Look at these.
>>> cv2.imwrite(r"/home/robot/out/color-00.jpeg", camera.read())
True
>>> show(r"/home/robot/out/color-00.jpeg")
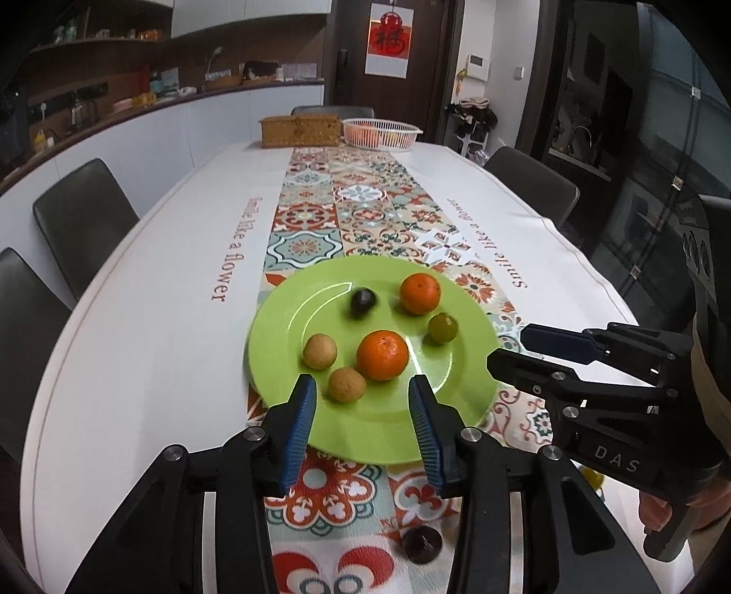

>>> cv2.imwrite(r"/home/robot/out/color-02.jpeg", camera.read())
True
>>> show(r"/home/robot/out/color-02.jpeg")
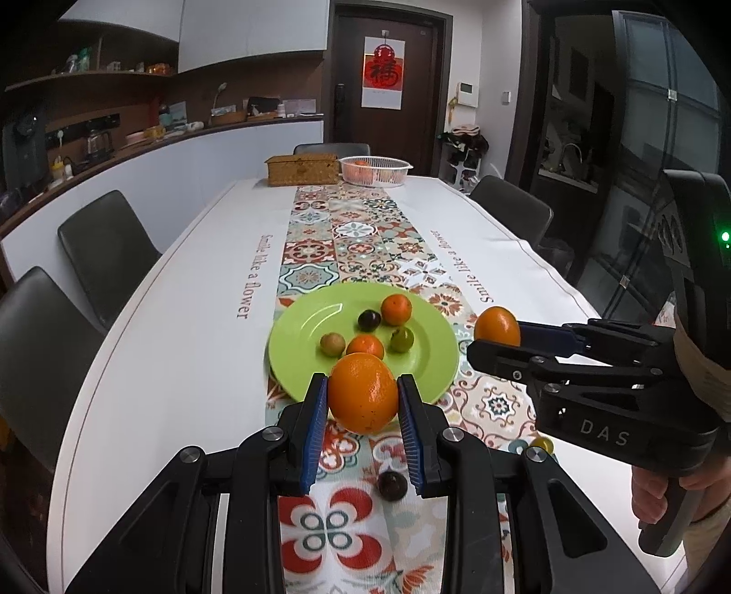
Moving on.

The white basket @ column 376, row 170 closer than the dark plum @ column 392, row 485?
No
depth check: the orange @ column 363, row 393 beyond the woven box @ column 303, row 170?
No
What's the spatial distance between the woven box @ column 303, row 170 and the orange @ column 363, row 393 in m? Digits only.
0.956
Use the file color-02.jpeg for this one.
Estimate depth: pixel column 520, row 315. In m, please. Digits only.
0.403
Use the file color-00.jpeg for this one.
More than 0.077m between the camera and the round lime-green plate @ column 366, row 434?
Yes
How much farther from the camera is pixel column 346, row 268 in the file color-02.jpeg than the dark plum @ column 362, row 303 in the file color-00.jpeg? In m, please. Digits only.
0.216
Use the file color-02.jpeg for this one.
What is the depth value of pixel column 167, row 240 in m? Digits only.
1.188
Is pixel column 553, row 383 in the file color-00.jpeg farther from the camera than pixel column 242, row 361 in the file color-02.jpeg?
No
